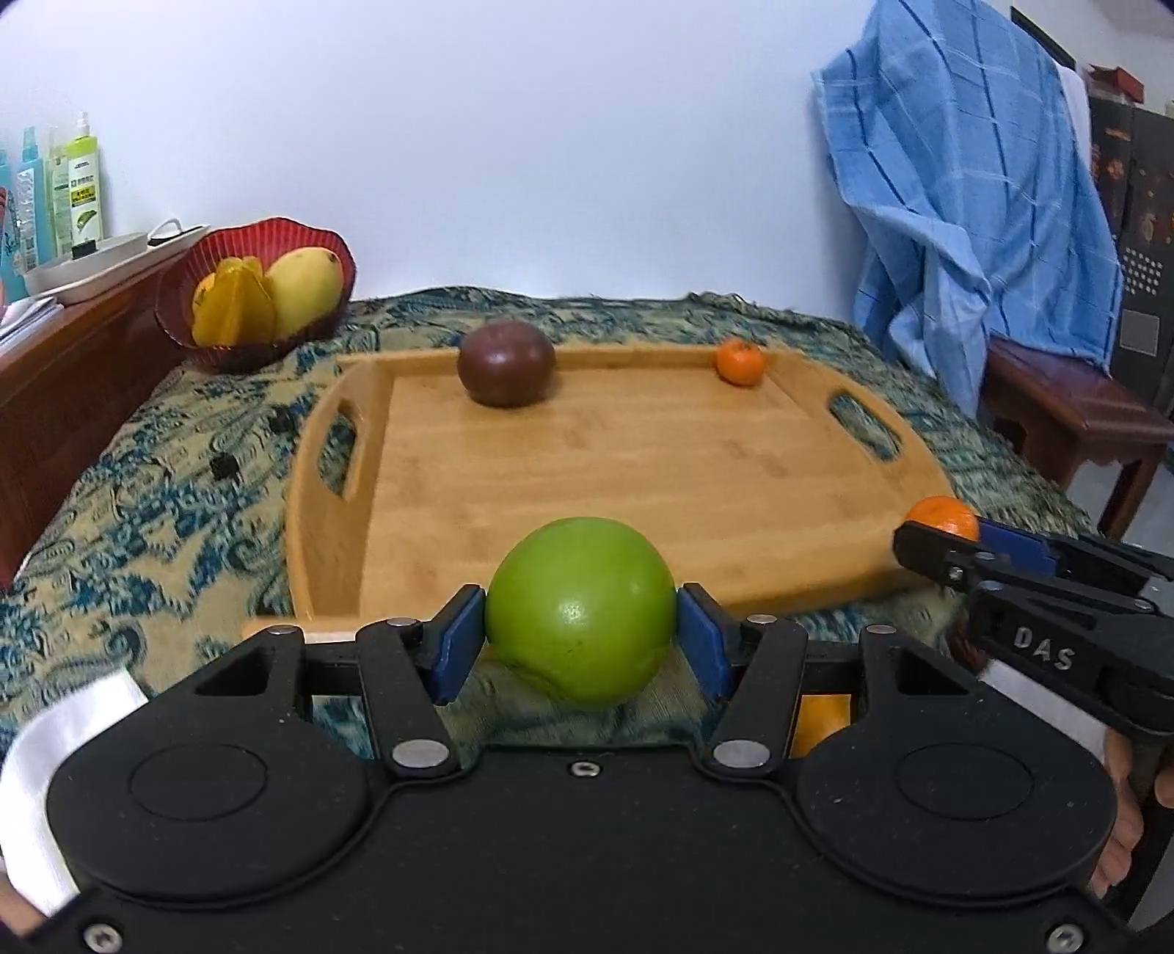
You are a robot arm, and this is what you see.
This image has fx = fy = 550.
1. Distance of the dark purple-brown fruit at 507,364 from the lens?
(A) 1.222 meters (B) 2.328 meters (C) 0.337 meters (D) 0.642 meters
(C) 0.337 meters
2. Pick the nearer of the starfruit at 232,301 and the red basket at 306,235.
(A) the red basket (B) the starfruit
(B) the starfruit
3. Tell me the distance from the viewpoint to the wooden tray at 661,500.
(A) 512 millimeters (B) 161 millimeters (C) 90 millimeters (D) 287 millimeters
(D) 287 millimeters
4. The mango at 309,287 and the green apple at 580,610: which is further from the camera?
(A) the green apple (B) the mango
(B) the mango
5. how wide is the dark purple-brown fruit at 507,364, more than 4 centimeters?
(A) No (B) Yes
(B) Yes
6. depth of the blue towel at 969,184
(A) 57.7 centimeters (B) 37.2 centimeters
(A) 57.7 centimeters
